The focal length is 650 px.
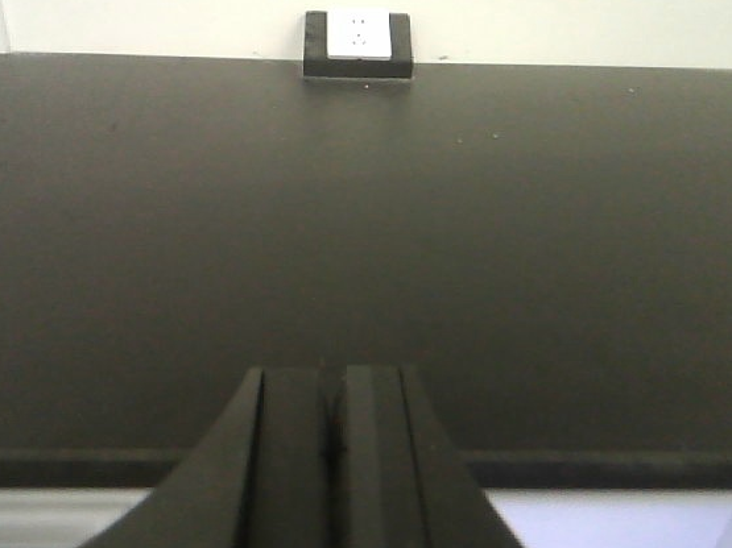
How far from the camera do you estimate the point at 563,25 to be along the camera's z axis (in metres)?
0.945

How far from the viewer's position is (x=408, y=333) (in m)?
0.375

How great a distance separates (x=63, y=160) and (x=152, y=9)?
40.3 centimetres

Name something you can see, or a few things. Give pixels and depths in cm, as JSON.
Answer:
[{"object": "white label", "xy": [358, 45], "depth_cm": 86.9}]

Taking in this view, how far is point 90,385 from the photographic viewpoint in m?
0.322

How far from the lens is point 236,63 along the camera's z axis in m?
0.905

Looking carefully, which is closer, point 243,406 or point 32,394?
point 243,406

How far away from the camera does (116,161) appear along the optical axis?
1.928 ft

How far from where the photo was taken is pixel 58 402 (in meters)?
0.311

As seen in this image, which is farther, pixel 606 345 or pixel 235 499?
pixel 606 345

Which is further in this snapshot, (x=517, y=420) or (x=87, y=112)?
(x=87, y=112)

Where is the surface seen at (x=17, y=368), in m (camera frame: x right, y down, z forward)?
(-0.180, 0.049, 0.330)

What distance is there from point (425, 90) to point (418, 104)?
0.215ft

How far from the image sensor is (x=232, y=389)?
324 millimetres

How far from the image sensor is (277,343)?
35.9 centimetres

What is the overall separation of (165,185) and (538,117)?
1.427ft

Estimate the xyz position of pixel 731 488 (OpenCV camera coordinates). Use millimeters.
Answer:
(167, 98, 312)

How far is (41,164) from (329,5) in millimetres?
498
